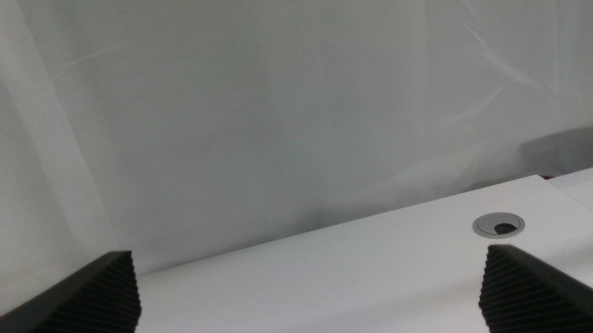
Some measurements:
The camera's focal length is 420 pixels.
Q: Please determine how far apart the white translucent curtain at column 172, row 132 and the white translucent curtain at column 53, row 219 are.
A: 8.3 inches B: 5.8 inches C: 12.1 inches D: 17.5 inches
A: A
